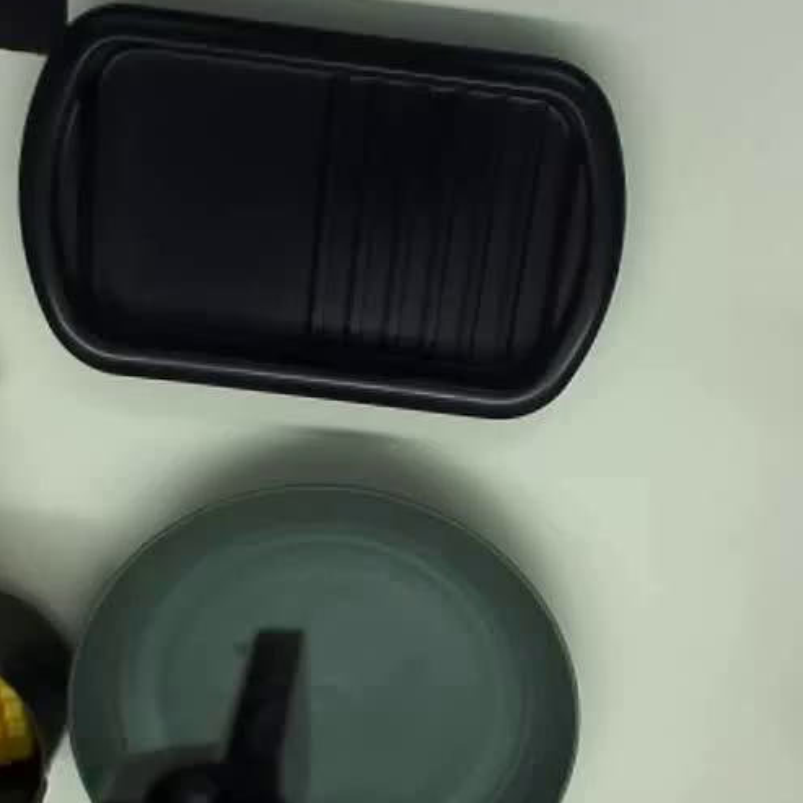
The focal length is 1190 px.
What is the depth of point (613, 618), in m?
0.60
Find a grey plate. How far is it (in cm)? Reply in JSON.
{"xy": [435, 738], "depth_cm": 61.5}
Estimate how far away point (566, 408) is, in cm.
56.0
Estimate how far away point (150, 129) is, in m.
0.52
